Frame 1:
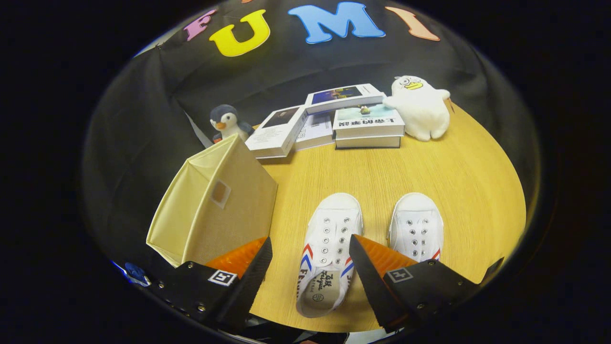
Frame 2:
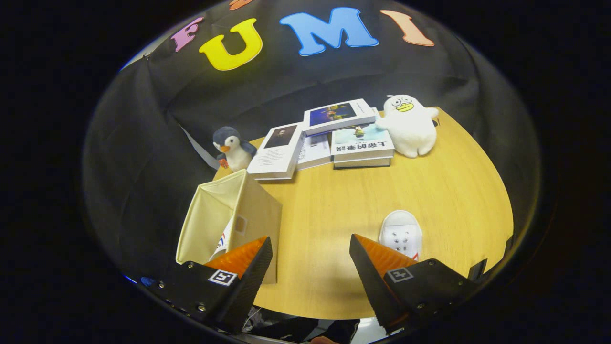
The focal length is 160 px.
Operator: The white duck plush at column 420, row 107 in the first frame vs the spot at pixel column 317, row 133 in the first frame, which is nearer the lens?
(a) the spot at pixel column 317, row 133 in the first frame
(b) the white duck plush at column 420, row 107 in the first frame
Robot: (b)
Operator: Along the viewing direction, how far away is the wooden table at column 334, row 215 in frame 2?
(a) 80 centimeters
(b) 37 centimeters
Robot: (b)
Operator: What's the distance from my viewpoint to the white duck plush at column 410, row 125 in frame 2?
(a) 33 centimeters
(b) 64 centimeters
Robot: (a)
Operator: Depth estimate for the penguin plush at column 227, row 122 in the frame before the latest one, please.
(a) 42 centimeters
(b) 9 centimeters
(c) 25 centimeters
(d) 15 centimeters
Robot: (a)
